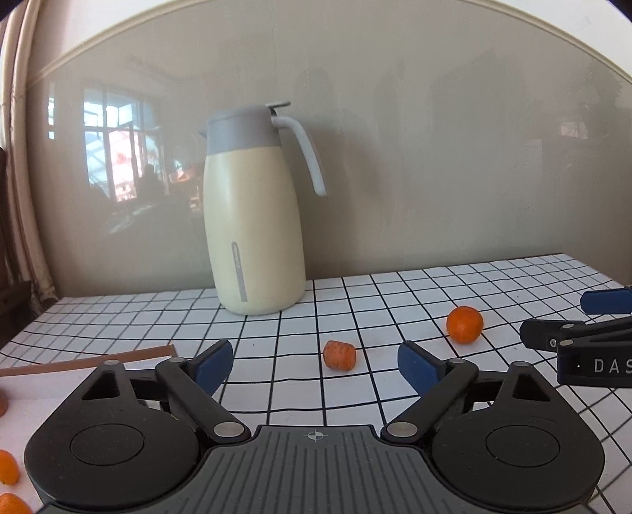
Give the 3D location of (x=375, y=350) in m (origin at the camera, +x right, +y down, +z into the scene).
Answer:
(0.065, 0.084, 0.310)

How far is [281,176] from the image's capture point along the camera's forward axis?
36.5 centimetres

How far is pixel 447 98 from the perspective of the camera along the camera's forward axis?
1.414ft

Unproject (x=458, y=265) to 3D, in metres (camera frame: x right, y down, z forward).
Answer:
(0.282, -0.016, 0.540)

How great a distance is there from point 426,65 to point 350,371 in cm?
51.5

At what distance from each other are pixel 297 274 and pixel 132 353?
24.2cm

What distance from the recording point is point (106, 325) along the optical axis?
0.39 meters

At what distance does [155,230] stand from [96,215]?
15.7 centimetres

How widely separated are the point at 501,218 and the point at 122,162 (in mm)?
761

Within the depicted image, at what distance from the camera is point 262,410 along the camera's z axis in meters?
0.24

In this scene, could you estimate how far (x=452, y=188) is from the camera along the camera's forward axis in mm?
490

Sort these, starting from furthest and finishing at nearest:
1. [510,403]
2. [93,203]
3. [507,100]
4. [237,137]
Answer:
1. [93,203]
2. [507,100]
3. [237,137]
4. [510,403]

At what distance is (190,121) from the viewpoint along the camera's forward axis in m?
0.44

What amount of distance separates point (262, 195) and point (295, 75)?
0.25m

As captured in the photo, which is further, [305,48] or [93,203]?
[93,203]

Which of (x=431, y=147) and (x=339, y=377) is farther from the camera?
(x=431, y=147)

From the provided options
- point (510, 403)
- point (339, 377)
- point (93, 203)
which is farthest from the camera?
point (93, 203)

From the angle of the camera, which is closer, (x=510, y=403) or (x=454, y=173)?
(x=510, y=403)

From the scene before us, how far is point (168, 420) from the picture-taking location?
0.06 metres

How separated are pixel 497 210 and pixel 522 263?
119 millimetres

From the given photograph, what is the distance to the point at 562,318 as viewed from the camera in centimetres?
30.0

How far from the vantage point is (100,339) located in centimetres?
34.9

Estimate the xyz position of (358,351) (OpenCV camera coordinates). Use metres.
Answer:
(0.046, 0.085, 0.312)
